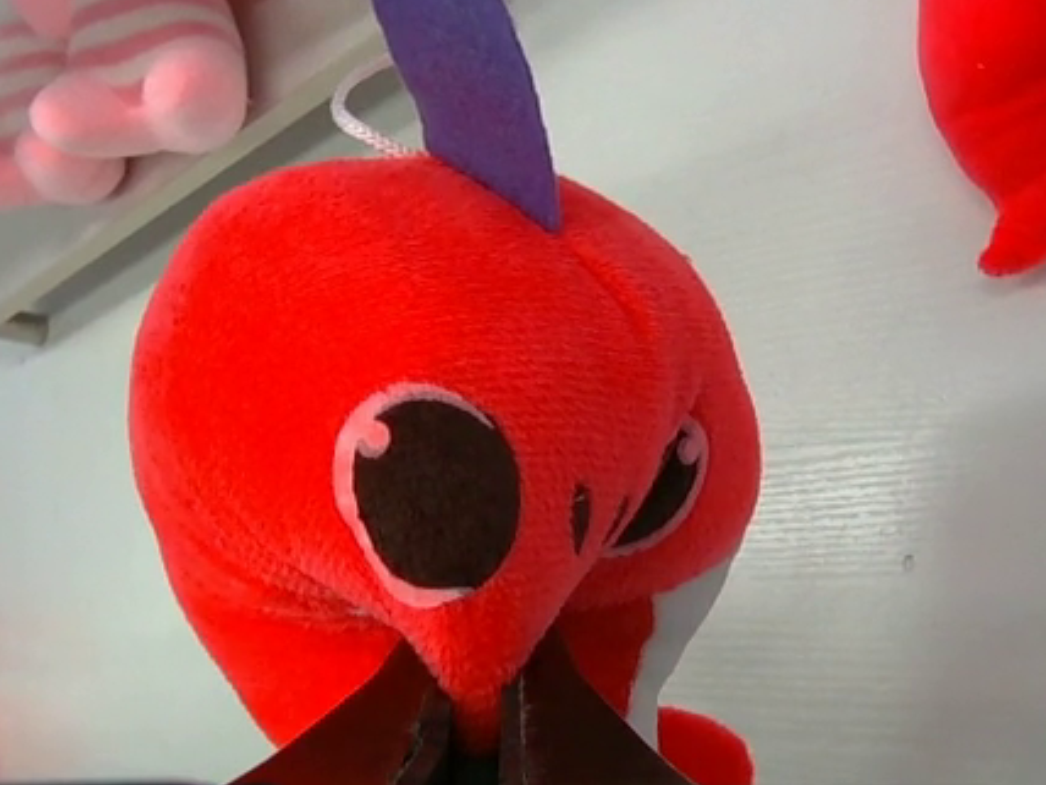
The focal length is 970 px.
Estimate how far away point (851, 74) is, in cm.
34.0
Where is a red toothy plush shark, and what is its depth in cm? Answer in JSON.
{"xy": [441, 412], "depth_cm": 10.6}
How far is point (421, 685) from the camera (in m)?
0.10
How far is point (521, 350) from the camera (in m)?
0.11
